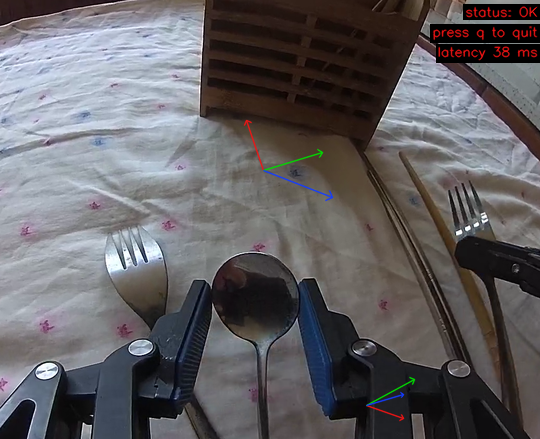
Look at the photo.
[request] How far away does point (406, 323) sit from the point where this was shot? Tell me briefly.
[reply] It's 16.4 centimeters away.
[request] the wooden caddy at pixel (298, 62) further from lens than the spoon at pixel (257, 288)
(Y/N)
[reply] Y.
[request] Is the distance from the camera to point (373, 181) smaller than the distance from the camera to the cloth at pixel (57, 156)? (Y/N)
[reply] N.
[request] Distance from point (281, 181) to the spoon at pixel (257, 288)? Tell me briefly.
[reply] Around 10.4 centimeters, point to point.
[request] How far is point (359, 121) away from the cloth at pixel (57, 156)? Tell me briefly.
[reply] approx 22.7 centimeters
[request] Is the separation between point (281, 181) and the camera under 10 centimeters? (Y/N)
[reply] N.
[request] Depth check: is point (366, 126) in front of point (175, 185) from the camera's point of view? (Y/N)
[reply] N.
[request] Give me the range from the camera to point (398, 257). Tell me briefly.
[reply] Approximately 19.2 centimeters.
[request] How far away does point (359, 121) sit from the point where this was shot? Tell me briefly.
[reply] Point (359, 121) sits about 24.0 centimeters away.
